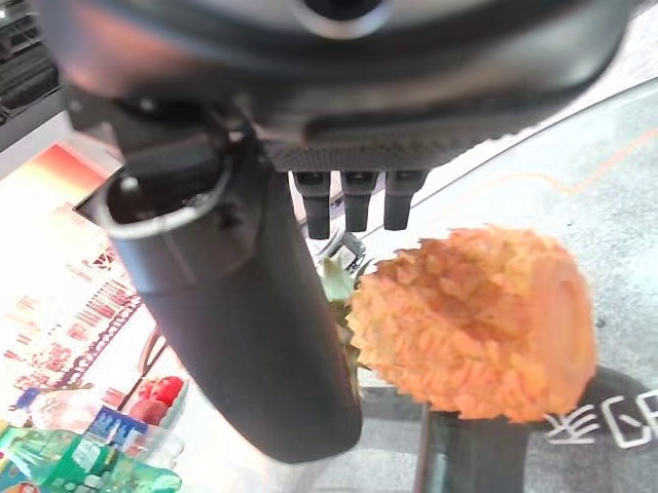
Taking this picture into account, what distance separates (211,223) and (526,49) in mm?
51

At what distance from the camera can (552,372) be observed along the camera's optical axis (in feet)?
0.37

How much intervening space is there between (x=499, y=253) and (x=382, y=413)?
0.537 ft

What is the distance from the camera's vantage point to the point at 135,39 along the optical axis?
0.04m

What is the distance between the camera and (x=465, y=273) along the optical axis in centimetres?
12.3

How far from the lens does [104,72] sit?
4.4 cm

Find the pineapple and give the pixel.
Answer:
[474, 317]

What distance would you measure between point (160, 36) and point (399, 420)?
239mm

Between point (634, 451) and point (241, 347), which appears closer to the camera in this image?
point (241, 347)

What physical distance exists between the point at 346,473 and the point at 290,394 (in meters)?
0.20

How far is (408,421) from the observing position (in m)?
0.21

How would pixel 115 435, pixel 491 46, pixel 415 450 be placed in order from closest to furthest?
pixel 491 46 < pixel 415 450 < pixel 115 435

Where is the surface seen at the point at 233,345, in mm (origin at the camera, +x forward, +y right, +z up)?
(60, -18, -17)

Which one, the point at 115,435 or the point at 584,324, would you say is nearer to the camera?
the point at 584,324

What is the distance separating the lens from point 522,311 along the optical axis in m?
0.11

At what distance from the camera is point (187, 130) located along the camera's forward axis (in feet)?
0.16

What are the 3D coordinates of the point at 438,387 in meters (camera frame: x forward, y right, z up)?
(0.122, 0.044, -0.052)

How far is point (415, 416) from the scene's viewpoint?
0.684ft
